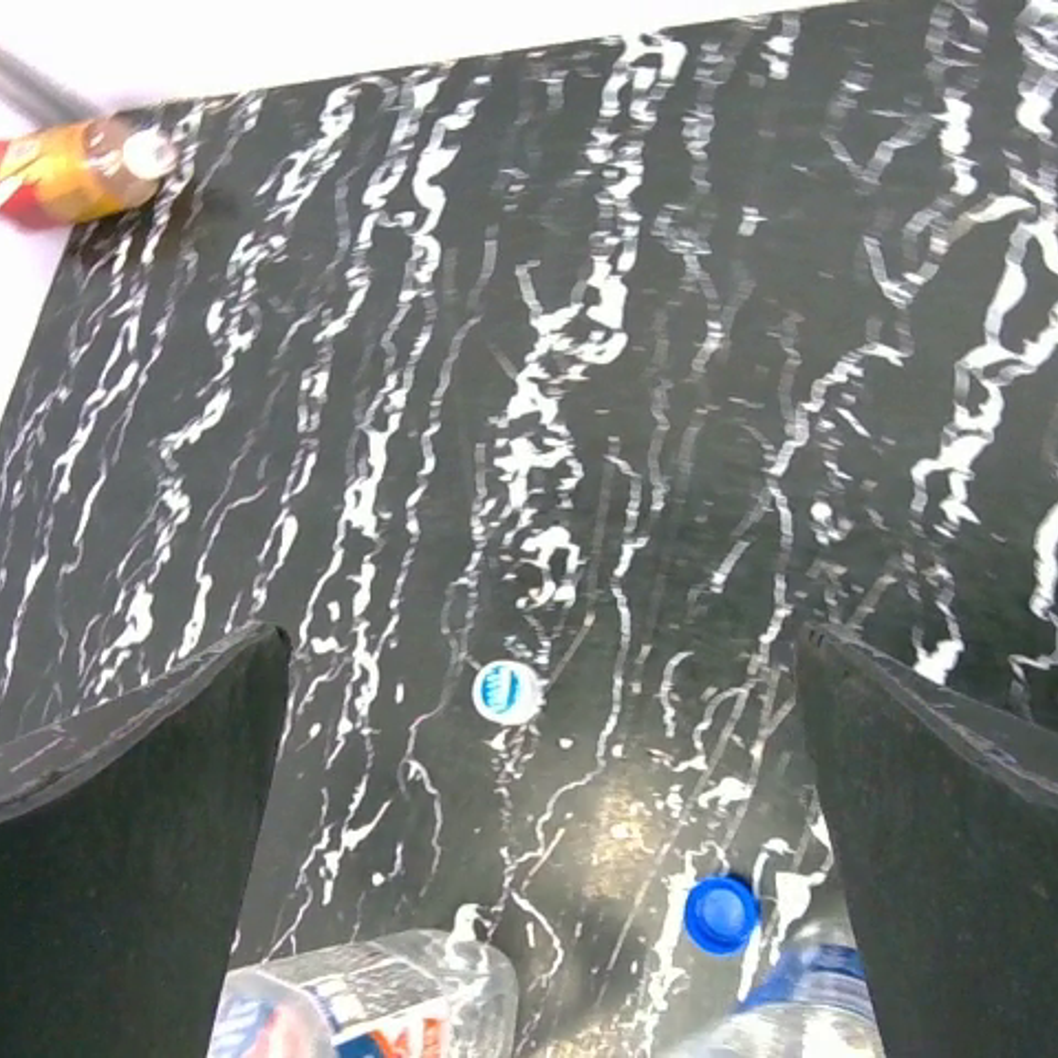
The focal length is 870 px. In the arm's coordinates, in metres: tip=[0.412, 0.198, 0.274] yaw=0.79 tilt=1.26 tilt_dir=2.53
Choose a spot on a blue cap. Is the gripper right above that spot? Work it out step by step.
Blue cap: at (719, 909)
Going straight down, the gripper lands at: (823, 768)
Gap right in the image ≈ -0.049 m
Gap up in the image ≈ -0.057 m
Image right, in the arm's axes = (cos(yaw), sin(yaw)) = (cos(0.79), sin(0.79)) = (0.704, 0.710)
Image up, in the arm's axes = (-sin(yaw), cos(yaw)) = (-0.710, 0.704)
Move = gap right × image right + gap up × image up = -0.049 × (0.704, 0.710) + (-0.057) × (-0.710, 0.704) = (0.006, -0.075) m
New position = tip + move = (0.412, 0.198) + (0.006, -0.075) = (0.418, 0.123) m
Distance to move = √(0.006² + (-0.075)²) = 0.075 m
Lined up (within 0.02 m)? 0.075 ≥ 0.02, so no
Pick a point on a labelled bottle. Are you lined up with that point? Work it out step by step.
Labelled bottle: at (807, 1012)
Going straight down, the gripper lands at: (823, 768)
Gap right in the image ≈ 0.015 m
Gap up in the image ≈ -0.073 m
Image right, in the arm's axes = (cos(yaw), sin(yaw)) = (cos(0.79), sin(0.79)) = (0.704, 0.710)
Image up, in the arm's axes = (-sin(yaw), cos(yaw)) = (-0.710, 0.704)
Move = gap right × image right + gap up × image up = 0.015 × (0.704, 0.710) + (-0.073) × (-0.710, 0.704) = (0.062, -0.041) m
New position = tip + move = (0.412, 0.198) + (0.062, -0.041) = (0.474, 0.157) m
Distance to move = √(0.062² + (-0.041)²) = 0.074 m
Lined up (within 0.02 m)? 0.074 ≥ 0.02, so no
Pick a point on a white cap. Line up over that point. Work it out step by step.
White cap: at (505, 688)
Going straight down, the gripper lands at: (823, 768)
Gap right in the image ≈ -0.143 m
Gap up in the image ≈ 0.042 m
Image right, in the arm's axes = (cos(yaw), sin(yaw)) = (cos(0.79), sin(0.79)) = (0.704, 0.710)
Image up, in the arm's axes = (-sin(yaw), cos(yaw)) = (-0.710, 0.704)
Move = gap right × image right + gap up × image up = -0.143 × (0.704, 0.710) + 0.042 × (-0.710, 0.704) = (-0.130, -0.072) m
New position = tip + move = (0.412, 0.198) + (-0.130, -0.072) = (0.282, 0.126) m
Distance to move = √((-0.130)² + (-0.072)²) = 0.149 m
Lined up to begin with (within 0.02 m)? 0.149 ≥ 0.02, so no
